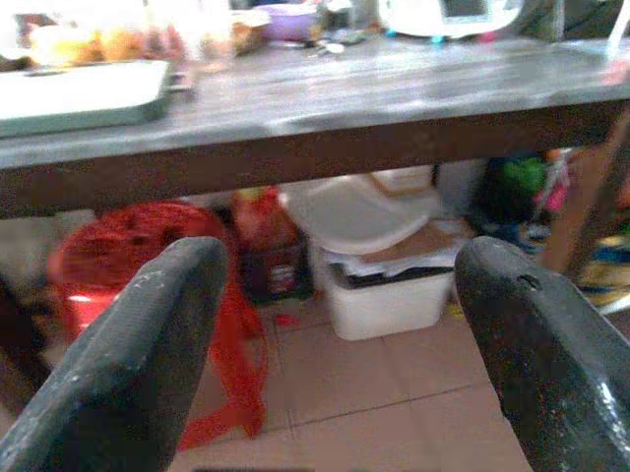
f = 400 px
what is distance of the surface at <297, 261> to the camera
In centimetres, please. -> 114cm
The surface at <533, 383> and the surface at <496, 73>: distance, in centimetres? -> 63cm
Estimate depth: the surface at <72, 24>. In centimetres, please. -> 80cm
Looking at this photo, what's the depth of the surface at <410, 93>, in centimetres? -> 51cm
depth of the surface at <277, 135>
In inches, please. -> 18in
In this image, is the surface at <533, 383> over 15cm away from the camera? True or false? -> false
